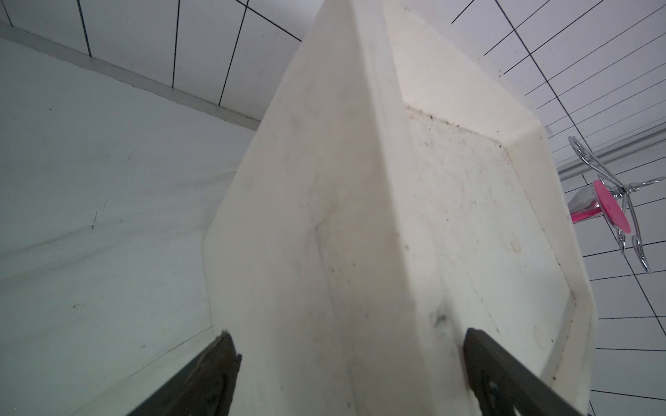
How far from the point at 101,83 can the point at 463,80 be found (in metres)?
0.37

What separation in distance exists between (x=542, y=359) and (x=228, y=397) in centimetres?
20.9

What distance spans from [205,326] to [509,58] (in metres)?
0.50

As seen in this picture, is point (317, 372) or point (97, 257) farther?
point (97, 257)

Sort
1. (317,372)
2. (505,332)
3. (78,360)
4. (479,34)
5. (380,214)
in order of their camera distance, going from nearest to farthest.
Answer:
(380,214) < (317,372) < (505,332) < (78,360) < (479,34)

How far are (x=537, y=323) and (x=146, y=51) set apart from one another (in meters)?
0.47

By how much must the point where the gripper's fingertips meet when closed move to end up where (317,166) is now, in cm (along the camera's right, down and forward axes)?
(-1.1, -6.7, 0.5)

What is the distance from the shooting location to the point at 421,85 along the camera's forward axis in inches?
6.09

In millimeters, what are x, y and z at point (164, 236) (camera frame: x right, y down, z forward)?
(-188, 28, 244)

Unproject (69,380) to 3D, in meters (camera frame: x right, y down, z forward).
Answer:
(-0.210, 0.122, 0.178)

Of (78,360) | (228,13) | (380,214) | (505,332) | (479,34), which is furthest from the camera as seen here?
(479,34)

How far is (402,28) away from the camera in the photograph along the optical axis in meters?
0.12

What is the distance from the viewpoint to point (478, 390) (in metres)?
0.08

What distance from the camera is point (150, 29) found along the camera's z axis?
0.26 metres

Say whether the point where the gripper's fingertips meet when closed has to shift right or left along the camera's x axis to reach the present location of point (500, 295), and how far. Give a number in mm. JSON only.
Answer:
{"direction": "right", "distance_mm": 106}

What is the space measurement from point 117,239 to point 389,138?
276 mm

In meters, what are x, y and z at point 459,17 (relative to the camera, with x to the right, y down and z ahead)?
(0.138, -0.216, 0.280)

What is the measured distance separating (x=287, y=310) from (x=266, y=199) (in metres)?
0.06

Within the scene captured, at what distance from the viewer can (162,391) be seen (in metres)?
0.06

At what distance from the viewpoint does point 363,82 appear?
8.1cm

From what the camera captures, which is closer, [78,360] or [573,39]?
[78,360]

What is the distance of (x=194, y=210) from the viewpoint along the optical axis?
269mm

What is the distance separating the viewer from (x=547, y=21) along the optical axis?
0.29m

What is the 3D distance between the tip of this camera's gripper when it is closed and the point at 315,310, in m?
0.02

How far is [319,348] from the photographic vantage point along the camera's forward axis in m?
0.10

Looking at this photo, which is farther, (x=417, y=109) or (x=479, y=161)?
(x=479, y=161)

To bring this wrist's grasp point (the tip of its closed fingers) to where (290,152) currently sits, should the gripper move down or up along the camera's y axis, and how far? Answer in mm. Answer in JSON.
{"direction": "up", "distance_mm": 77}
